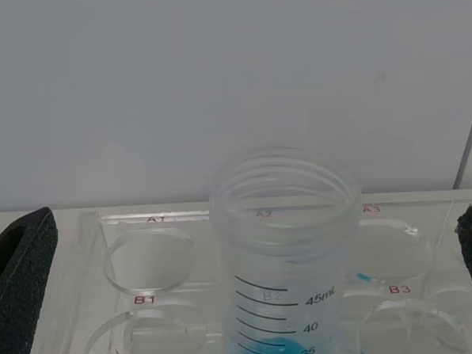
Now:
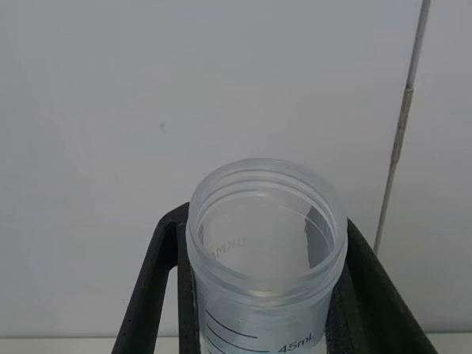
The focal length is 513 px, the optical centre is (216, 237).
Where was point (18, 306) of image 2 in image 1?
out of view
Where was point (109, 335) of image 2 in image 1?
[116, 204]
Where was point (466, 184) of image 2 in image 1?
out of view
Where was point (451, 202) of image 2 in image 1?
out of view
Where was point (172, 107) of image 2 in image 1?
out of view
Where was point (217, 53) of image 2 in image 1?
out of view
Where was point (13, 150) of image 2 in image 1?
out of view
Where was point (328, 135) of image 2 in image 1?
out of view
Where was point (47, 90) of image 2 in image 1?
out of view
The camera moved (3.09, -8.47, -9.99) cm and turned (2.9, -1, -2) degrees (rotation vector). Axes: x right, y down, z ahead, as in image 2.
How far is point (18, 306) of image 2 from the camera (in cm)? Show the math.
In image 1: out of view, so can't triangulate
Depth ≈ 38.8 cm
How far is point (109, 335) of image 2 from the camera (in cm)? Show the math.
In image 1: (116, 204)
Lens distortion: small
Without the rotation = (116, 204) rotated by (-2.9, 1, 2) degrees = (126, 227)
Shift in y = 227 - 335 = -108 px
Pixels from centre = 227 - 237 = -10 px
Depth = (focal length × move down - pixels from centre × move ahead) / shift = (513 × (-8.47) - (-10) × (-9.99)) / (-108) = (-4345.11 - 99.9) / (-108) = -4445.01 / (-108) = 41.2 cm
